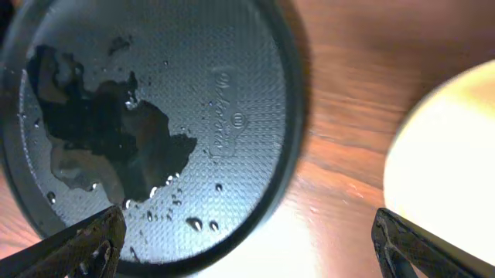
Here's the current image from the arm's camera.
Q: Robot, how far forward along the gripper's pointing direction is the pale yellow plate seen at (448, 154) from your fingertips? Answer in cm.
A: 10.3 cm.
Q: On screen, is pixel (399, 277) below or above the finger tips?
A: Below.
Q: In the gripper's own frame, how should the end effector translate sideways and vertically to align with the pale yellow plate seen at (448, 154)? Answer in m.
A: Right: 0.160 m, down: 0.023 m.
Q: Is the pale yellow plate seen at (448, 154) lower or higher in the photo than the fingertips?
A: Higher.
